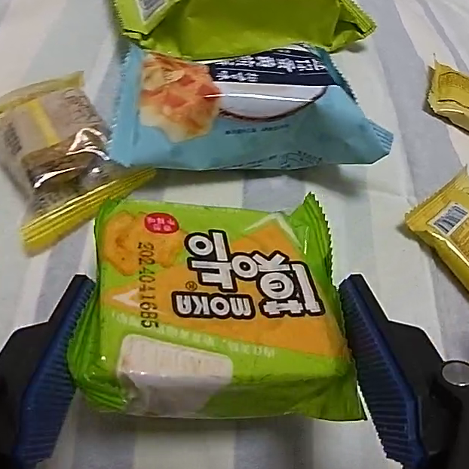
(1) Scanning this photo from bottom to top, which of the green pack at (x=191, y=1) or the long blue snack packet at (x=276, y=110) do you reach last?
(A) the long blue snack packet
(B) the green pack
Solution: B
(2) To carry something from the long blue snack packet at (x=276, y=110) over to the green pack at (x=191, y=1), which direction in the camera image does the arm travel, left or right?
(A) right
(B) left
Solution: B
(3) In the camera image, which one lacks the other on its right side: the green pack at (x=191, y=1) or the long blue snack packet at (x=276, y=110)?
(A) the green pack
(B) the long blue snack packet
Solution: B
